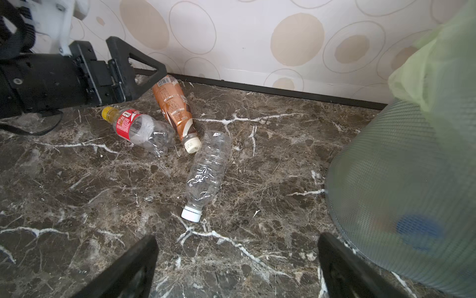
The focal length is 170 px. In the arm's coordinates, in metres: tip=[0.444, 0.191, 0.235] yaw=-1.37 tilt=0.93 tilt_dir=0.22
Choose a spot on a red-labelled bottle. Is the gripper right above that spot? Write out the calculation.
Red-labelled bottle: at (139, 129)
Where the gripper would land: (240, 238)
Error right in the picture: about -0.189 m
Error up in the picture: about 0.174 m
Picture right, in the arm's axes = (cos(yaw), sin(yaw)) = (cos(-1.37), sin(-1.37)) = (0.199, -0.980)
Picture up, in the arm's axes = (-sin(yaw), cos(yaw)) = (0.980, 0.199)
Move = error right * picture right + error up * picture up = -0.189 * (0.199, -0.980) + 0.174 * (0.980, 0.199) = (0.133, 0.220) m
Goal = tip + move = (0.444, 0.191) + (0.133, 0.220) = (0.577, 0.411) m
Length of the move = sqrt(0.133^2 + 0.220^2) = 0.257 m
Lined up (within 0.02 m)? 0.257 >= 0.02, so no
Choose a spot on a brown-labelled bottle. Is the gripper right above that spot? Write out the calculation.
Brown-labelled bottle: at (174, 108)
Where the gripper would land: (240, 238)
Error right in the picture: about -0.129 m
Error up in the picture: about 0.219 m
Picture right, in the arm's axes = (cos(yaw), sin(yaw)) = (cos(-1.37), sin(-1.37)) = (0.199, -0.980)
Picture up, in the arm's axes = (-sin(yaw), cos(yaw)) = (0.980, 0.199)
Move = error right * picture right + error up * picture up = -0.129 * (0.199, -0.980) + 0.219 * (0.980, 0.199) = (0.189, 0.170) m
Goal = tip + move = (0.444, 0.191) + (0.189, 0.170) = (0.633, 0.361) m
Length of the move = sqrt(0.189^2 + 0.170^2) = 0.254 m
Lined up (within 0.02 m)? 0.254 >= 0.02, so no
